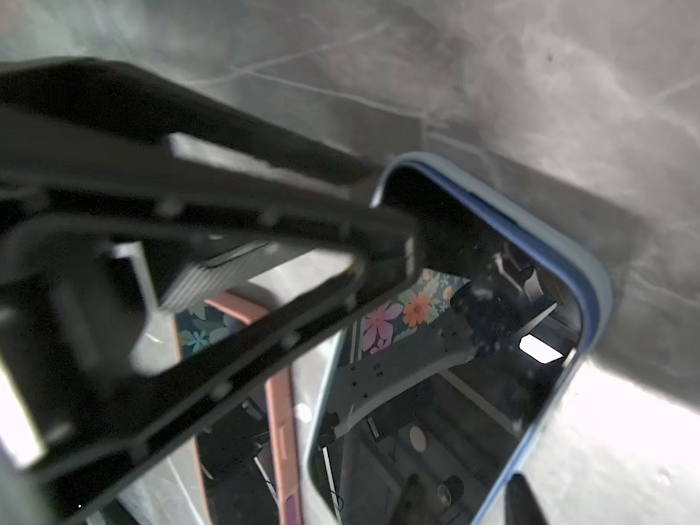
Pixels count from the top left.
Prompt: How far is the screen near <418, 412> from where the picture was taken? In metres, please. Number only.
Response: 0.13

Prompt: How far is the pale grey-blue phone case near <598, 287> from where the picture was taken? In metres, please. Number only.
Response: 0.09

Prompt: How far is the pink case near <279, 412> from where the picture was taken? In metres, please. Number only.
Response: 0.21

Prompt: How far is the point at <268, 507> from where the picture was taken? In metres, please. Number only.
Response: 0.23

